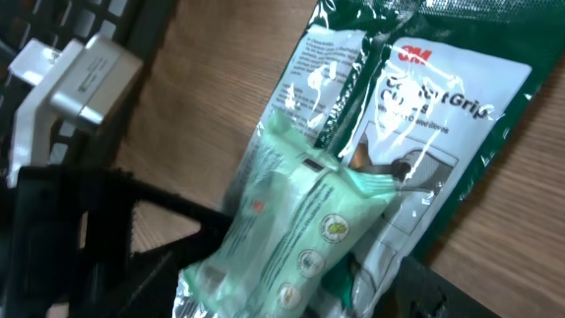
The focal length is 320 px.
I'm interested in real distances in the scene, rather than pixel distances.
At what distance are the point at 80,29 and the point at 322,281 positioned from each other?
337 mm

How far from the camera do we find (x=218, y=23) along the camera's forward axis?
0.300 metres

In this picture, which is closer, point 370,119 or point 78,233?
point 78,233

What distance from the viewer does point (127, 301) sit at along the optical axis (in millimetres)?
67

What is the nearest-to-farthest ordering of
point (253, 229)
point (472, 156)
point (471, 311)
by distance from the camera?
point (471, 311)
point (472, 156)
point (253, 229)

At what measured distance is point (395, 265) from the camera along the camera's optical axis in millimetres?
139

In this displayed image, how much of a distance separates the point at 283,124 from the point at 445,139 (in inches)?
3.09

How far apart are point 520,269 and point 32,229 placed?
18.8 centimetres

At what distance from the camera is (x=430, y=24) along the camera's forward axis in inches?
6.19

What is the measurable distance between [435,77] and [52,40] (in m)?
0.346

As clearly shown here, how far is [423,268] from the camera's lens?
0.082 m

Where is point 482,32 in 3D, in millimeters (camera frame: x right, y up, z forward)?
(91, 58, 142)

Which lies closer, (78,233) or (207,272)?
(78,233)

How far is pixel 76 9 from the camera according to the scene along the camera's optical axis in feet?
1.029

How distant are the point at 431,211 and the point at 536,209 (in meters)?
0.039

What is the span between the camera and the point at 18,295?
116 mm

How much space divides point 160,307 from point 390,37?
160mm

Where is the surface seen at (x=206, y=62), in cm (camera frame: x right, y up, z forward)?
(-7.1, 9.1, 29.9)

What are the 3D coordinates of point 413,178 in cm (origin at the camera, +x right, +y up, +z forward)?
(5.9, -0.9, 14.3)

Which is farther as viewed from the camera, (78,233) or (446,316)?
(78,233)

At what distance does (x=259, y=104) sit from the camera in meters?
0.239

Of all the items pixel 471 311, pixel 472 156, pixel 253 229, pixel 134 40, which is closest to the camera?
pixel 471 311

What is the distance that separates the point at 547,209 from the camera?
0.122 m
